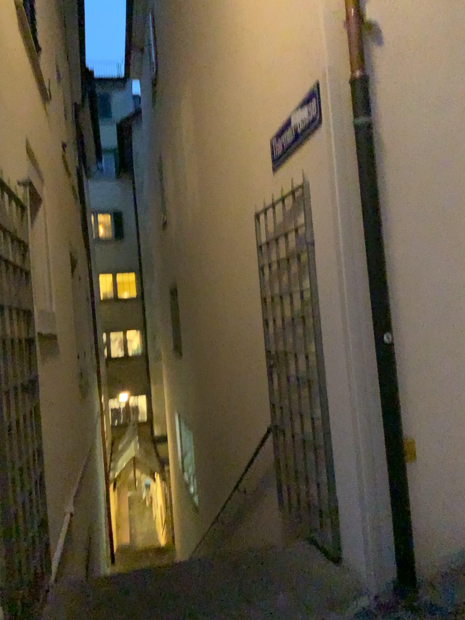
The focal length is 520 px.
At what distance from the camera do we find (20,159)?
286 centimetres

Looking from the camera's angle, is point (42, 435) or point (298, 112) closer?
point (298, 112)

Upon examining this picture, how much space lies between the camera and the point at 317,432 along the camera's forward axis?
305 centimetres

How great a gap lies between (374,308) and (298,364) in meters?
0.95

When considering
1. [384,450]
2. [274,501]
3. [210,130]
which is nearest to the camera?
[384,450]

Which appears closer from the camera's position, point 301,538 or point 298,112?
point 298,112

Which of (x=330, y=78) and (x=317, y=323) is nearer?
(x=330, y=78)

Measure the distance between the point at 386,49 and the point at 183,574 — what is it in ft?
10.2

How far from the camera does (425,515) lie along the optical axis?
276 centimetres

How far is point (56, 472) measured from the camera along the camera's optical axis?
3158 mm

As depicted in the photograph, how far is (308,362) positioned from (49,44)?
135 inches

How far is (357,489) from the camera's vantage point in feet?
8.63

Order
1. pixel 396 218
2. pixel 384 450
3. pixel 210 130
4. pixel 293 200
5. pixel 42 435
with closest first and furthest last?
pixel 384 450 < pixel 396 218 < pixel 293 200 < pixel 42 435 < pixel 210 130

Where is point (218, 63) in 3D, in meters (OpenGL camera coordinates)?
(-0.12, 2.09, -4.37)

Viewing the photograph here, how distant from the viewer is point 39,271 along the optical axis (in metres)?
4.29

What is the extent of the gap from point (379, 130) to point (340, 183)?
42 cm

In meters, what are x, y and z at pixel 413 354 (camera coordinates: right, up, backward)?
(0.97, -0.24, -2.79)

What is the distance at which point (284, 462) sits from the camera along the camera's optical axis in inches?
149

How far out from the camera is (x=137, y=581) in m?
2.88

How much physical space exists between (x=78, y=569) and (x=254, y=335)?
232 cm

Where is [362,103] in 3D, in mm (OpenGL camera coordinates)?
(647, 1033, -2577)

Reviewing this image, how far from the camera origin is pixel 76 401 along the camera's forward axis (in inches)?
173

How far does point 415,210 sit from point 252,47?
6.20 feet
